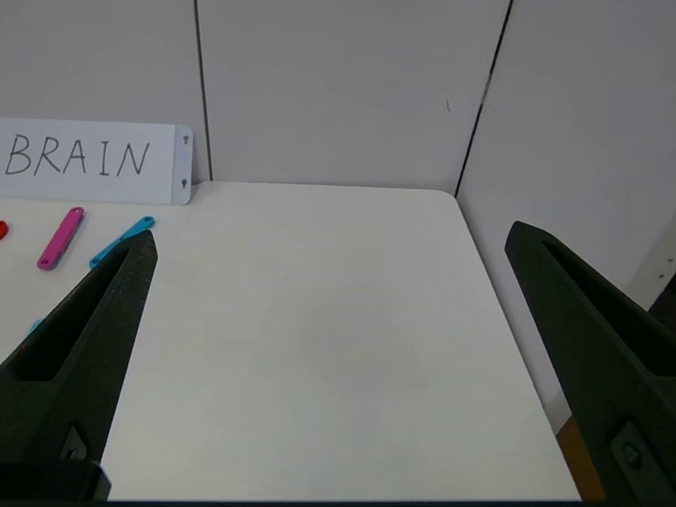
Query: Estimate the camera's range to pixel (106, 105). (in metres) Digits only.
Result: 0.632
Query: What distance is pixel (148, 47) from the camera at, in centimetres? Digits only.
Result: 58.8
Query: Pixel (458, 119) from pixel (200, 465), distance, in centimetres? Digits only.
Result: 55.5
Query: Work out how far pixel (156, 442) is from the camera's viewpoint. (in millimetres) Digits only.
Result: 386
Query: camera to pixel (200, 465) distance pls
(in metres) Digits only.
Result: 0.375
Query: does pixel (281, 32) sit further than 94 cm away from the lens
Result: No.
